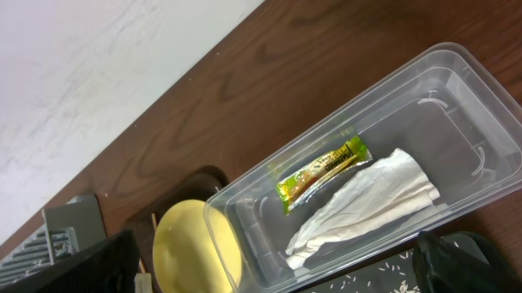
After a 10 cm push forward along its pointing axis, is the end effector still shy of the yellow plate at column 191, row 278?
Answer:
yes
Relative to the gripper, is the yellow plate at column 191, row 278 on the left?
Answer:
yes
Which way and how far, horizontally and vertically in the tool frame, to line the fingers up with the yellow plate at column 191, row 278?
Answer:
left: 13.8 cm; down: 31.8 cm
